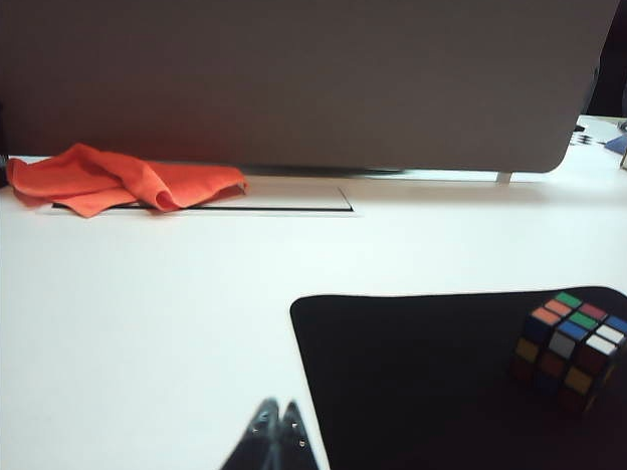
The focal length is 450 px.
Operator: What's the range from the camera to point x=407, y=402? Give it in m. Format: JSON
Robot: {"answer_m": 0.321}
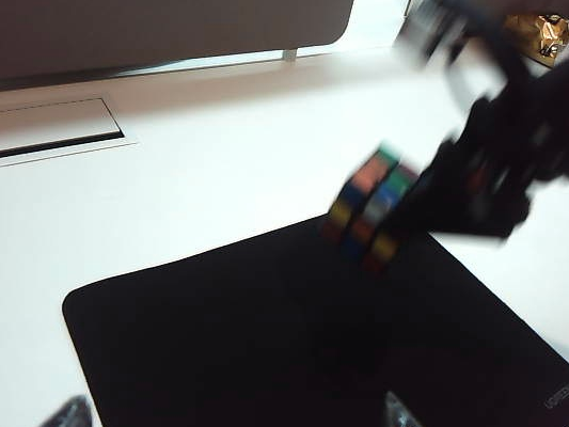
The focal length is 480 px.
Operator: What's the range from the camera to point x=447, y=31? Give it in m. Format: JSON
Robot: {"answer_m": 0.288}
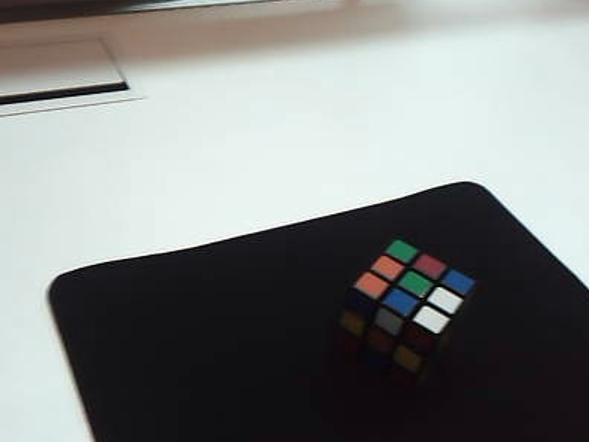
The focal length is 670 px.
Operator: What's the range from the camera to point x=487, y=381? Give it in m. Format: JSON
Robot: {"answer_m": 0.431}
